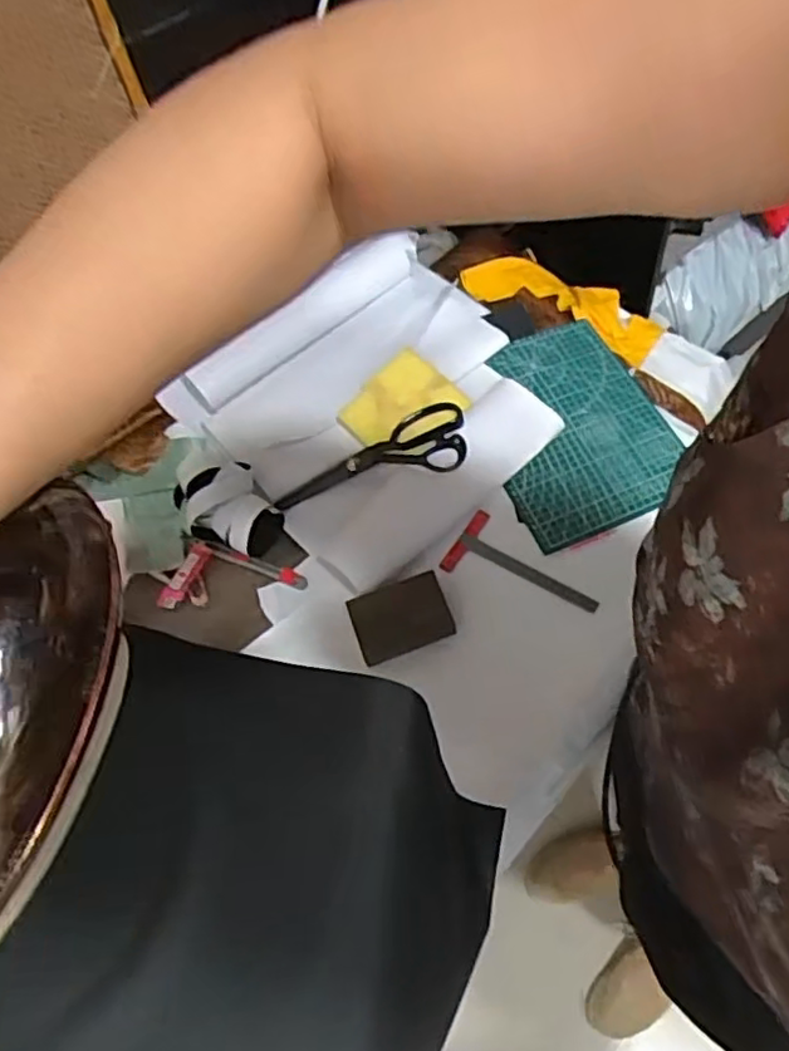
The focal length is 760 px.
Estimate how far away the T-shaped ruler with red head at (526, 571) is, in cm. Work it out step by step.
Opposite edges: (472, 516), (593, 613)
Actual size ≈ 16.8 cm
Size in pixels = √((593 - 472)² + (613 - 516)²) = 155 px
Distance = focal length · actual size / size in pixels = 760 · 16.8 / 155 = 82.4 cm
